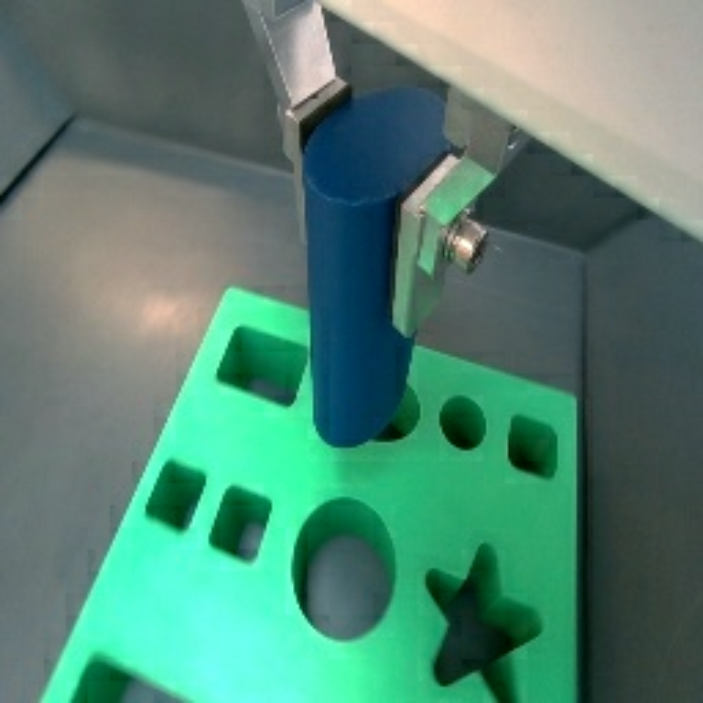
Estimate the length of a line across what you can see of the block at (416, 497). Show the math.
Real size ~ 23.7 cm
Edge pixels: (135, 497), (575, 497)
Size in the image = 575 - 135 = 440 px
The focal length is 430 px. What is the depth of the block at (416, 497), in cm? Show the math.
Distance from the camera = focal length * real size / size in the image = 430 * 23.7 / 440 = 23.2 cm
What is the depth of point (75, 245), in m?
0.38
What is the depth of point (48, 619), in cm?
25.0
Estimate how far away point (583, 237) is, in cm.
36.2
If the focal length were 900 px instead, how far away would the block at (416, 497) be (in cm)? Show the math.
Distance from the camera = focal length * real size / size in the image = 900 * 23.7 / 440 = 48.5 cm
